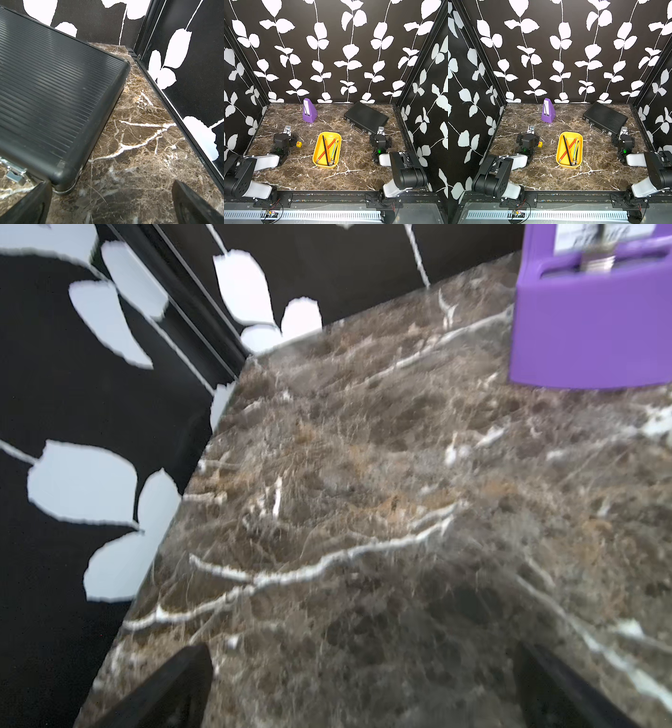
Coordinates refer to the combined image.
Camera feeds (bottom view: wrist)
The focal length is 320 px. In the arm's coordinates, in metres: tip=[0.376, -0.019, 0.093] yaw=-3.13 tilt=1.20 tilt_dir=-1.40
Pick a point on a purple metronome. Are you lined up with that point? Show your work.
Purple metronome: pixel (604, 316)
Going straight down, the gripper lands at: (427, 697)
Offset right in the picture: about 0.135 m
Offset up in the picture: about 0.158 m
Picture right, in the arm's axes = (cos(yaw), sin(yaw)) = (cos(-3.13), sin(-3.13)) = (-1.000, -0.012)
Picture up, in the arm's axes = (-sin(yaw), cos(yaw)) = (0.012, -1.000)
Move = offset right * picture right + offset up * picture up = 0.135 * (-1.000, -0.012) + 0.158 * (0.012, -1.000) = (-0.133, -0.160) m
Goal = tip + move = (0.376, -0.019) + (-0.133, -0.160) = (0.243, -0.179) m
Length of the move = sqrt((-0.133)^2 + (-0.160)^2) = 0.208 m
Lined up (within 0.02 m)? 0.208 >= 0.02, so no
